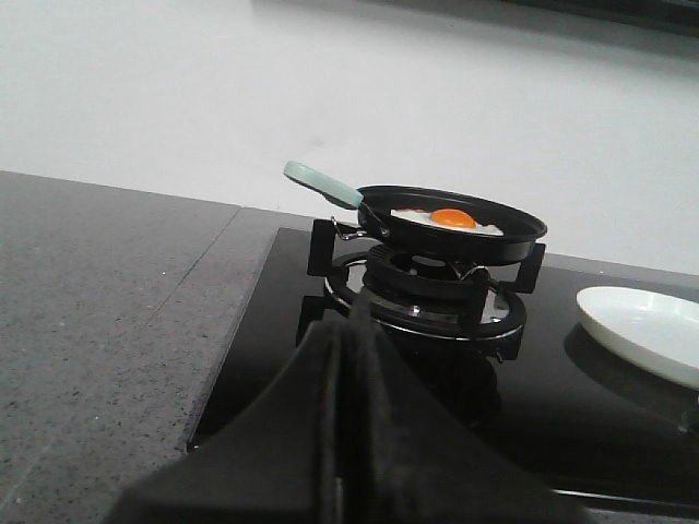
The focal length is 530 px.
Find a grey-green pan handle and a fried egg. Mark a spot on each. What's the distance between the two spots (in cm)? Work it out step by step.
Grey-green pan handle: at (343, 195), depth ≈ 37.9 cm
Fried egg: at (448, 218), depth ≈ 47.2 cm
Offset in the image plane ≈ 9.2 cm
Depth offset = 47.2 - 37.9 = 9.3 cm
Distance = √(offset in the image plane² + depth offset²) = √(9.2² + 9.3²) = 13.1 cm
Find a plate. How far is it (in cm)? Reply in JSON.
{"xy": [649, 328], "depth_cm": 49.7}
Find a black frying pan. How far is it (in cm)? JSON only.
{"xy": [452, 248], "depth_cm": 38.7}
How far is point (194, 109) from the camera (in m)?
0.698
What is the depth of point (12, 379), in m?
0.284
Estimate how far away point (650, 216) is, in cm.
75.1
